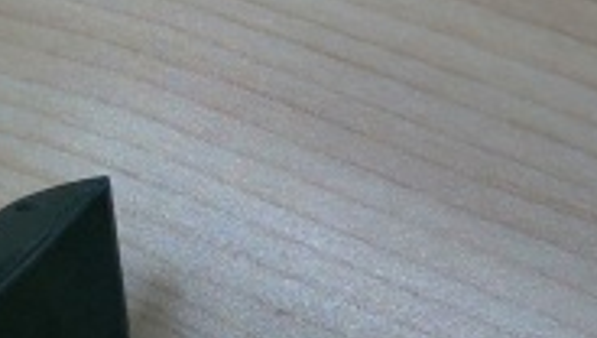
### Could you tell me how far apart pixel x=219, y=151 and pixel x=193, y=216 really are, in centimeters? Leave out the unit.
1.2

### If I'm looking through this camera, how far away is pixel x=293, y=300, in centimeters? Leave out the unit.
10.4

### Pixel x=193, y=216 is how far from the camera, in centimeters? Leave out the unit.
11.2

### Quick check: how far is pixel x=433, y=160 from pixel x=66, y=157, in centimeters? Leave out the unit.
5.9

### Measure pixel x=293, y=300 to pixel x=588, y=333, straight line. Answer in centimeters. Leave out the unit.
4.3

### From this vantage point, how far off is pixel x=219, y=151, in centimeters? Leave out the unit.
11.6

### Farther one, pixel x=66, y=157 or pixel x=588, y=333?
pixel x=66, y=157

